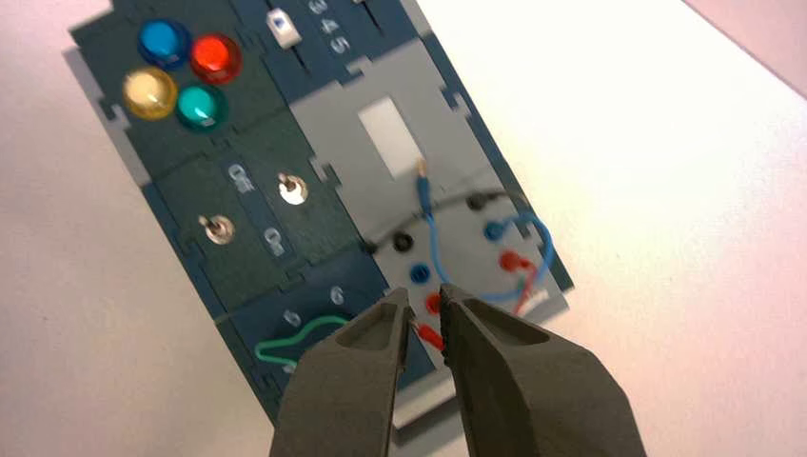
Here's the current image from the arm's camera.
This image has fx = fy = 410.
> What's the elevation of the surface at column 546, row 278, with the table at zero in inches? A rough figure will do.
3 inches
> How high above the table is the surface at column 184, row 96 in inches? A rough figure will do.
4 inches
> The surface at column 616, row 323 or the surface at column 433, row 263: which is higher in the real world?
the surface at column 433, row 263
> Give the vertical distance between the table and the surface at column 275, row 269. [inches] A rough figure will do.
3 inches
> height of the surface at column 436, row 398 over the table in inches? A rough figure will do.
3 inches
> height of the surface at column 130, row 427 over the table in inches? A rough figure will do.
0 inches
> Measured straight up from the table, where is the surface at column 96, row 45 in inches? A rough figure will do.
3 inches
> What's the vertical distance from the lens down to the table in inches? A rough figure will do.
14 inches
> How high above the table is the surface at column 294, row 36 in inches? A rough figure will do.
4 inches
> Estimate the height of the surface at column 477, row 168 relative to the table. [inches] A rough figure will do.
3 inches
